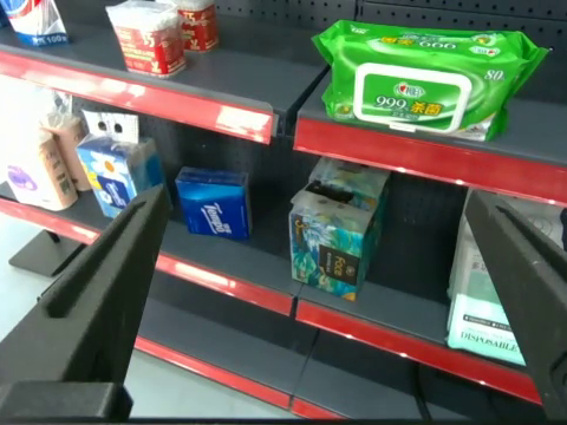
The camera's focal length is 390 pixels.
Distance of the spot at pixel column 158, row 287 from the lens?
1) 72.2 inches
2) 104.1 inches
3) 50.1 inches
3) 50.1 inches
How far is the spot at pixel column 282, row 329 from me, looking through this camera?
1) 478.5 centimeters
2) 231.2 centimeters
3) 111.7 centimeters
3) 111.7 centimeters
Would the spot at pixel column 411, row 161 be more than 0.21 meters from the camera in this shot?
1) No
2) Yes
2) Yes
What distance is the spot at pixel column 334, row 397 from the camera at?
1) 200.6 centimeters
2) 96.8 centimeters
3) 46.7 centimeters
2) 96.8 centimeters
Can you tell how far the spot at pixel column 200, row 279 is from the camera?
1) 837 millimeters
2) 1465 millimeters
1) 837 millimeters
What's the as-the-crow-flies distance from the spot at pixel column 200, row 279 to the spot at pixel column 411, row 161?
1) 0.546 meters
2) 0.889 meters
1) 0.546 meters
